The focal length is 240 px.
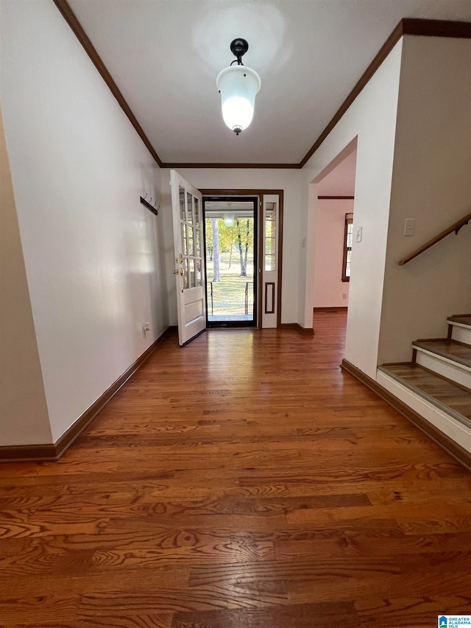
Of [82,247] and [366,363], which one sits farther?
[366,363]

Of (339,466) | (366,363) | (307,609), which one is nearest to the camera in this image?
(307,609)

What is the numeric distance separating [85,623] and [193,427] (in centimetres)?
86

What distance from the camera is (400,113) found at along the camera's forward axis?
5.25 feet

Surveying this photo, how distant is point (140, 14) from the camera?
146 centimetres

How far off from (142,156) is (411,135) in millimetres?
2567

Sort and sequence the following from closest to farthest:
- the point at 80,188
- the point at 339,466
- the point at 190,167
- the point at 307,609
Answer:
the point at 307,609 < the point at 339,466 < the point at 80,188 < the point at 190,167

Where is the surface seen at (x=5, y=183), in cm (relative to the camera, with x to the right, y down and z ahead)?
(-98, -55, 103)

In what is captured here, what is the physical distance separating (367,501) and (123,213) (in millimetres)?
2547

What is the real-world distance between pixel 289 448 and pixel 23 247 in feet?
5.36

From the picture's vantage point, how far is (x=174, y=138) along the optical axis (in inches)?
111

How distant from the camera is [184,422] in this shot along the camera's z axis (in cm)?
155

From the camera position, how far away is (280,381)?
2.10 m

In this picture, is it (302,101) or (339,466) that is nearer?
(339,466)

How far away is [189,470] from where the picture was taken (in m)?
1.18

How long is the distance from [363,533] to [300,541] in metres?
0.24

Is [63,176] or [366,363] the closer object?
[63,176]

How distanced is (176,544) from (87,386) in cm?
107

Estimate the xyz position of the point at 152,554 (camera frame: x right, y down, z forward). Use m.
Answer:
(-0.29, 0.83, 0.84)

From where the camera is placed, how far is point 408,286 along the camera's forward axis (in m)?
1.79

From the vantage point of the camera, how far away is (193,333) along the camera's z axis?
343 cm

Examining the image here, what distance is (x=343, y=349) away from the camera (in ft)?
9.61

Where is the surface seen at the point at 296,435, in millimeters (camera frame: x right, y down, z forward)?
(360, 712, 1422)
